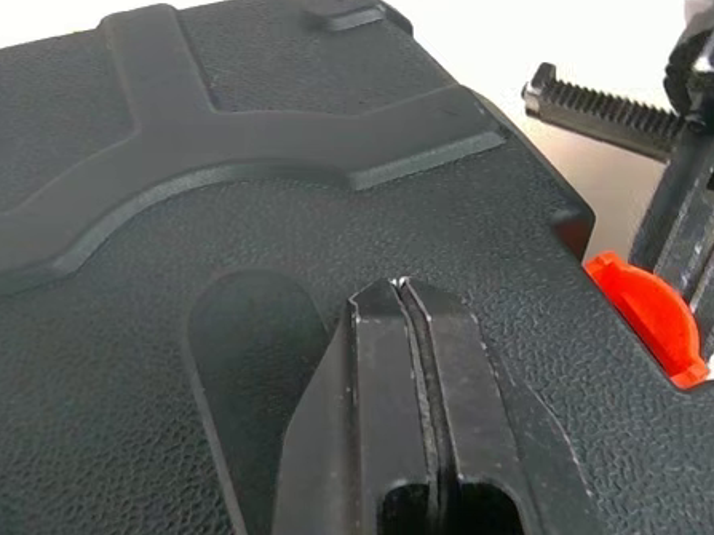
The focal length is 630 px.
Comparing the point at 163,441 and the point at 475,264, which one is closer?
the point at 163,441

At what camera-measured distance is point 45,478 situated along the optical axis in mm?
83

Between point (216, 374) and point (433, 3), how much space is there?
214mm

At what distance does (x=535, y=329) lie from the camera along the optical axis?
0.326 feet

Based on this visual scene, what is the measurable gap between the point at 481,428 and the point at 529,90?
14.1 cm

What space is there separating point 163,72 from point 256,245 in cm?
5.5

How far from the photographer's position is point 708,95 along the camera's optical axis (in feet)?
0.44

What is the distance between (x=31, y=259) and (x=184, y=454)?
0.145ft

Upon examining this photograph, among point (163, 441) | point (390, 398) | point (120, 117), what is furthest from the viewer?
point (120, 117)

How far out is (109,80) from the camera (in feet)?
0.45

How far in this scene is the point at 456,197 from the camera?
11.8cm

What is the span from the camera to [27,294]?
0.10 metres

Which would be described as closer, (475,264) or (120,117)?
(475,264)

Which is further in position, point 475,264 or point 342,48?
point 342,48

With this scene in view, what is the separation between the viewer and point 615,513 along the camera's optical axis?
0.272 ft

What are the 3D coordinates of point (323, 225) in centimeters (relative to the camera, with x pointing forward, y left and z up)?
(11.3, 0.6, 0.7)

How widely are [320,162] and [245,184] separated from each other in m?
0.01

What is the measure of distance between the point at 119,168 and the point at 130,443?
0.180ft

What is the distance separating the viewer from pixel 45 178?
12.0 cm

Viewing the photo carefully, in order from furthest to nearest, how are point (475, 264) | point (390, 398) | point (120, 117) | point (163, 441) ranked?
point (120, 117) > point (475, 264) > point (163, 441) > point (390, 398)

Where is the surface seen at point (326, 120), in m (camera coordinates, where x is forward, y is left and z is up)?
(0.130, 0.006, 0.030)

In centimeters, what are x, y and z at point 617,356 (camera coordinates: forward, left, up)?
(9.8, -4.0, -1.4)

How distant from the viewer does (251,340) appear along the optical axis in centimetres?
9.8
